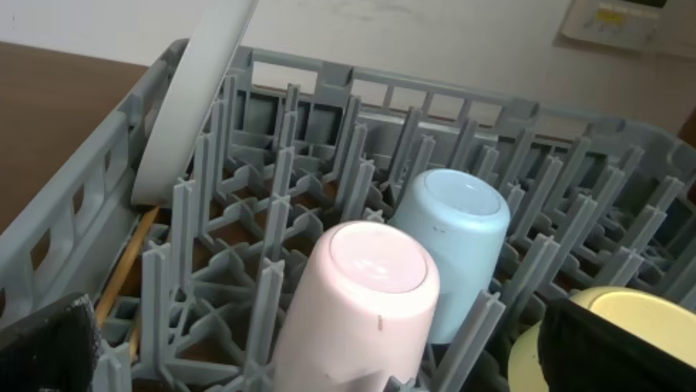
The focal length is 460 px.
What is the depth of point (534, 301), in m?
0.33
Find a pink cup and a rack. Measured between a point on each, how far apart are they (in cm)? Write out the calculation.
Pink cup: at (355, 308), depth ≈ 18.4 cm
Rack: at (50, 250), depth ≈ 22.1 cm
Gap across the image ≈ 14.4 cm
Depth gap = 22.1 - 18.4 = 3.7 cm
Total distance = √(gap across the image² + depth gap²) = √(14.4² + 3.7²) = 14.9 cm
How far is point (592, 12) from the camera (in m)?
0.58
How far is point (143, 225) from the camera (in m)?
0.32
